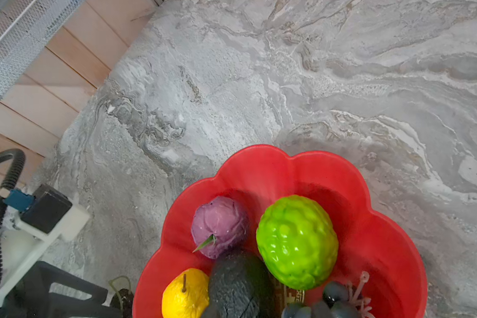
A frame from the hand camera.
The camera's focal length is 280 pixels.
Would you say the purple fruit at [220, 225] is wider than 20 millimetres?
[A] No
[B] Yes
[B] Yes
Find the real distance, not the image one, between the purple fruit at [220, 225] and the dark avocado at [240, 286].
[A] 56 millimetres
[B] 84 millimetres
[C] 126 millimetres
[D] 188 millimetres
[A] 56 millimetres
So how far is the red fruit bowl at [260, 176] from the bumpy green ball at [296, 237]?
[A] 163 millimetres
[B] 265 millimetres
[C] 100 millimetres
[C] 100 millimetres
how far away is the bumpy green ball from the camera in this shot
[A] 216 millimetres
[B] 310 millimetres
[A] 216 millimetres
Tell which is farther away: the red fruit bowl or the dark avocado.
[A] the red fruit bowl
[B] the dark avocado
[A] the red fruit bowl
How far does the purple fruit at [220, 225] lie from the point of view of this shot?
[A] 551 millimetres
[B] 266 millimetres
[B] 266 millimetres
